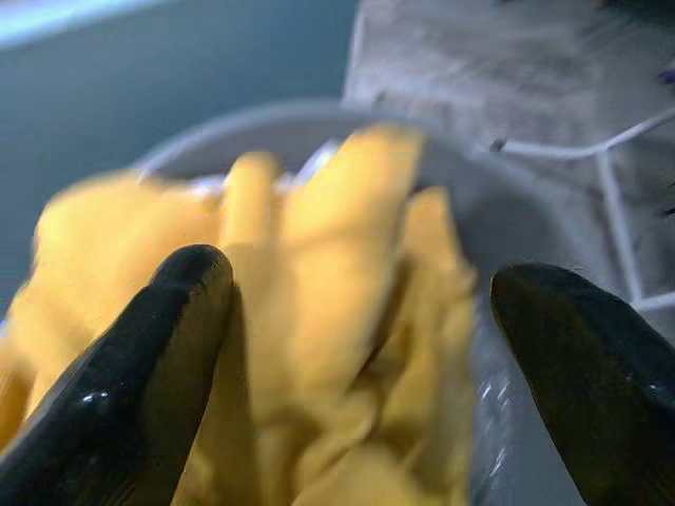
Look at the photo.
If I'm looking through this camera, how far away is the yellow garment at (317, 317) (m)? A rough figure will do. roughly 0.10 meters
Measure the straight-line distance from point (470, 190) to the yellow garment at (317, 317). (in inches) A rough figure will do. roughly 10 inches
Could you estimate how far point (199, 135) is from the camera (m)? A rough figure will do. roughly 0.26 meters
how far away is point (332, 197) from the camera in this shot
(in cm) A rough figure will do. roughly 12 centimeters
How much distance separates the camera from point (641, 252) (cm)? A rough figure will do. roughly 100 centimeters
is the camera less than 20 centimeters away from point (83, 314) yes
